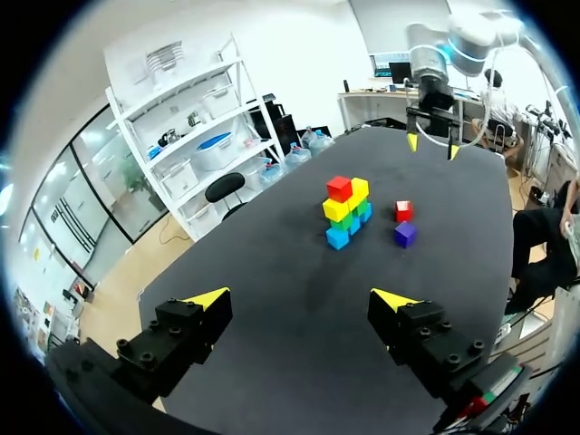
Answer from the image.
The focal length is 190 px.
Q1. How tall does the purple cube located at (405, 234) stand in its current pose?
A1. 3.1 centimetres

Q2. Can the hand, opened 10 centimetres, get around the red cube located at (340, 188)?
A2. yes

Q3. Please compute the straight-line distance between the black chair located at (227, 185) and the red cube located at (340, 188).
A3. 113.0 centimetres

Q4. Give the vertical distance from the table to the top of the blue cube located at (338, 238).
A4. 3.2 centimetres

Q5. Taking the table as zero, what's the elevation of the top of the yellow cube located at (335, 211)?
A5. 9.0 centimetres

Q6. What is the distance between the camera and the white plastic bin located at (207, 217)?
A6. 152.3 centimetres

